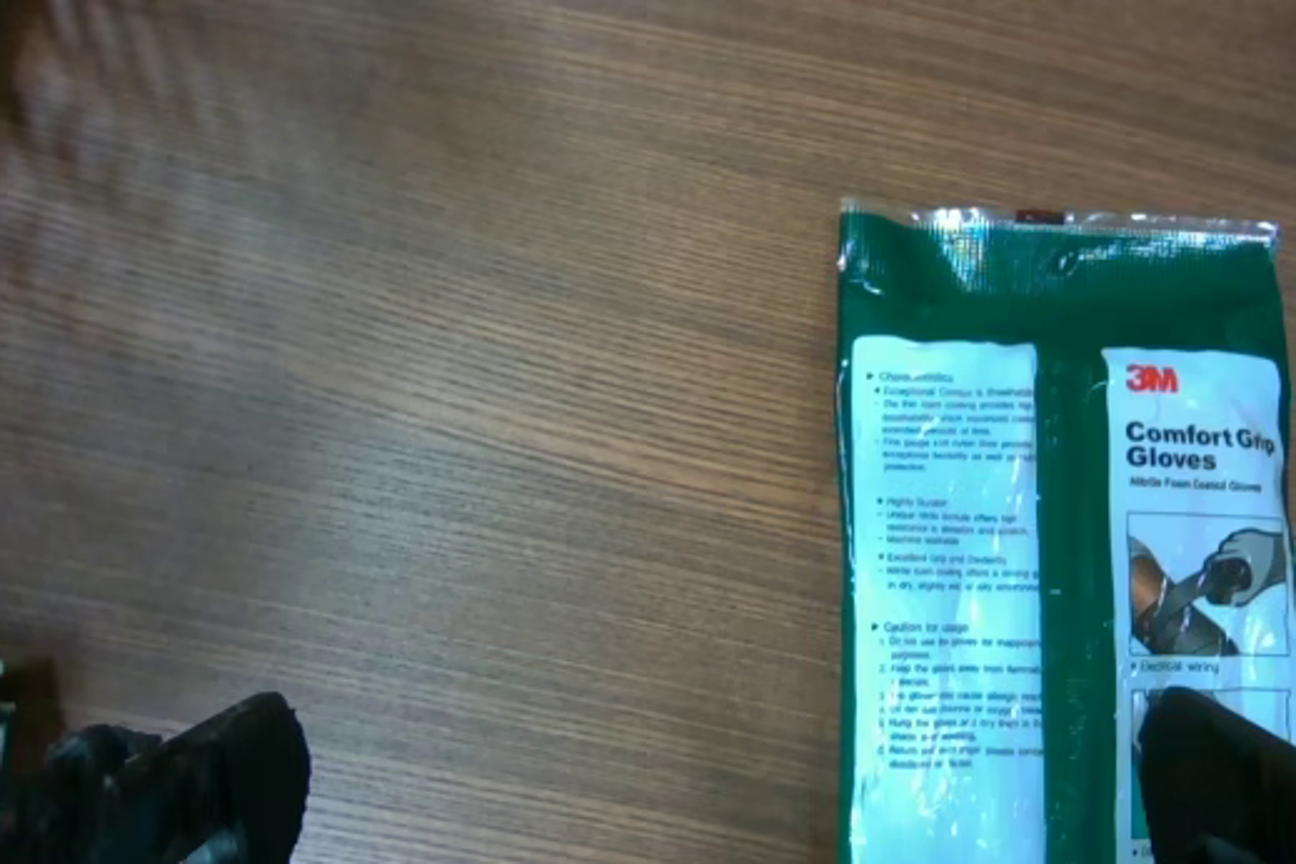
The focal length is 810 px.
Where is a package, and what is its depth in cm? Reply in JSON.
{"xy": [1072, 573], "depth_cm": 22.0}
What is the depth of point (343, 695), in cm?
22.2
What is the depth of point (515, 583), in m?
0.228
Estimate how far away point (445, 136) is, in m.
0.244
